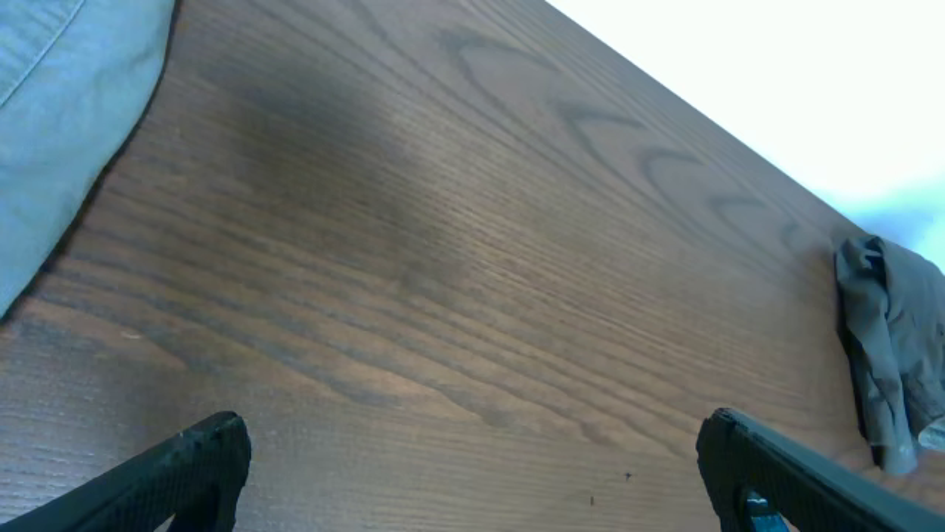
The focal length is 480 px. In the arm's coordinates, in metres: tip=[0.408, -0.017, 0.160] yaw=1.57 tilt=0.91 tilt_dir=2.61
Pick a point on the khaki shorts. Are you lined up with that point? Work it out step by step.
Khaki shorts: pixel (67, 104)
Where the gripper would land if it went straight down: (282, 420)
Offset right in the picture: about -0.106 m
Offset up in the picture: about 0.126 m
Picture right, in the arm's axes = (cos(yaw), sin(yaw)) = (cos(1.57), sin(1.57)) = (0.001, 1.000)
Picture up, in the arm's axes = (-sin(yaw), cos(yaw)) = (-1.000, 0.001)
Move = offset right * picture right + offset up * picture up = -0.106 * (0.001, 1.000) + 0.126 * (-1.000, 0.001) = (-0.126, -0.106) m
Target = tip + move = (0.408, -0.017) + (-0.126, -0.106) = (0.282, -0.123) m
Distance to move = sqrt((-0.126)^2 + (-0.106)^2) = 0.165 m
Lined up (within 0.02 m)? 0.165 >= 0.02, so no
